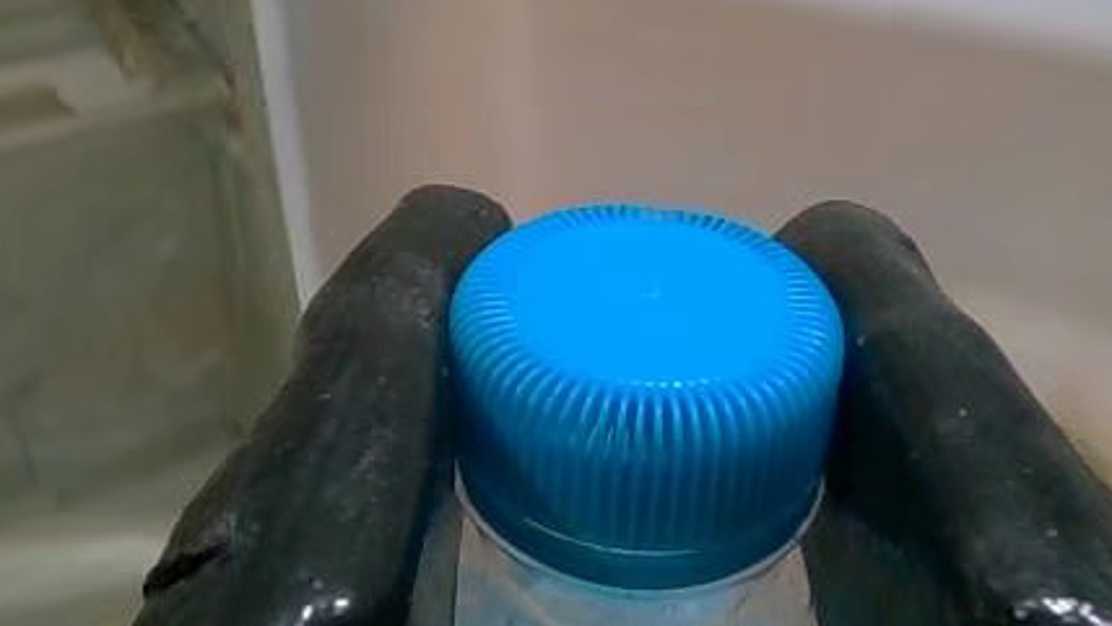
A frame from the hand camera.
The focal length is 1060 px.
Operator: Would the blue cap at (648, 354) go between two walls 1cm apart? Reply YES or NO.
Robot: NO
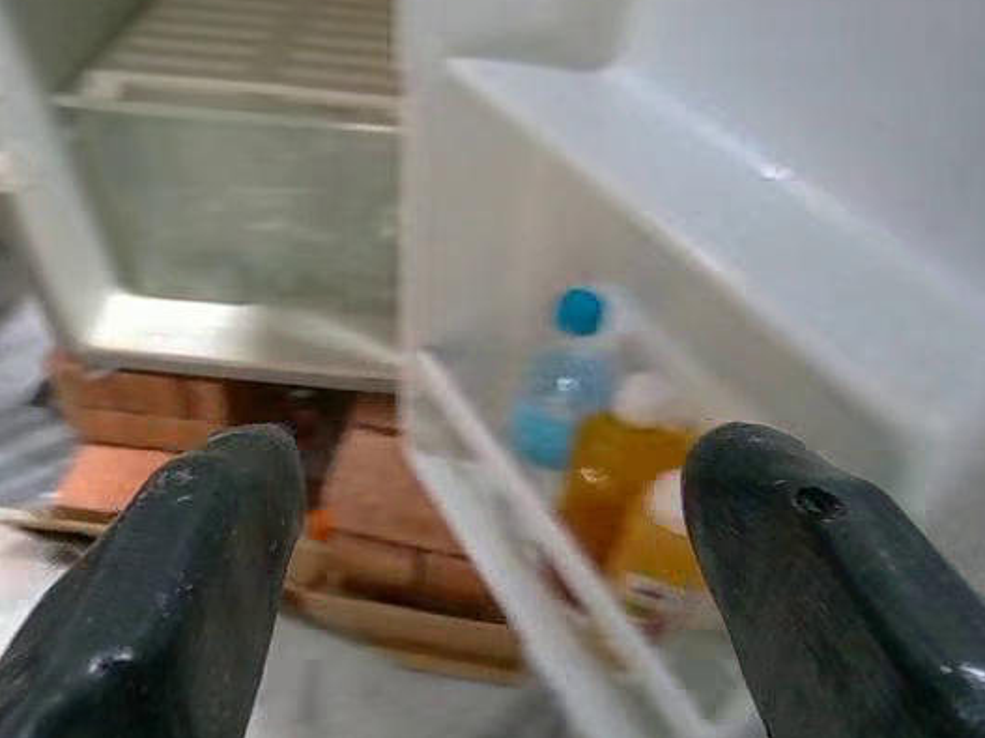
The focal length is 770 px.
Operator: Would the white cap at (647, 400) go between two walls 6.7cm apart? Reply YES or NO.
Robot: YES
